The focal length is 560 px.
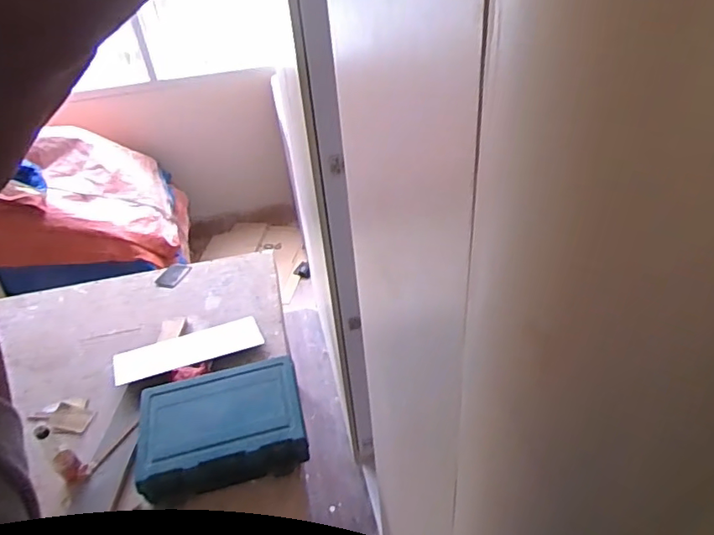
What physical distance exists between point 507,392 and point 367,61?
51.5cm

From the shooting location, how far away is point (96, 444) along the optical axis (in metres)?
1.589

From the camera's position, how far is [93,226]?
257.7cm

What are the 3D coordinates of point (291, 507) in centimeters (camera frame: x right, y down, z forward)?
(-16.3, 60.4, 141.1)

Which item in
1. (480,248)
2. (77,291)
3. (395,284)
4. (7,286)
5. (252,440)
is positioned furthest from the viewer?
(7,286)

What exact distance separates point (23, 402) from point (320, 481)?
1.125 metres

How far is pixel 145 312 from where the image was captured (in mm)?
1933

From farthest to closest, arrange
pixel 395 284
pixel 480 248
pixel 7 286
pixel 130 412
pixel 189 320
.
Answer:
pixel 7 286 → pixel 189 320 → pixel 130 412 → pixel 395 284 → pixel 480 248

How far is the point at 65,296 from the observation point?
2029 mm

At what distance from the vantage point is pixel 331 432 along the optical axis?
2498 millimetres

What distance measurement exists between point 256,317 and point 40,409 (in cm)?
64.7

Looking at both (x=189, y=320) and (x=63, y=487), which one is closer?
(x=63, y=487)

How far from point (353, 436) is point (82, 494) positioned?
3.426 feet

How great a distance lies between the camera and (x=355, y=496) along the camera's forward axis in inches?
86.00

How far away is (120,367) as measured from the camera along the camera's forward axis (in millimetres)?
1693

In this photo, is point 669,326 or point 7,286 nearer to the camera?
point 669,326

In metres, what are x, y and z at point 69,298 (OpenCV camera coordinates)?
(-1.005, 0.110, 2.018)

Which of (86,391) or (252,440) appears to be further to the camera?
(86,391)

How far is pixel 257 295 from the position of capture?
1.918 m

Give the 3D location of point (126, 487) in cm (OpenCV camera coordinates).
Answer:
(-55.4, 53.2, 138.0)

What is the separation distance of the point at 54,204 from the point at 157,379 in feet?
4.193

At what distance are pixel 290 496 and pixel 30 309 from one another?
46.34 inches

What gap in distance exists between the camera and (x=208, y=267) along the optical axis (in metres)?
2.075
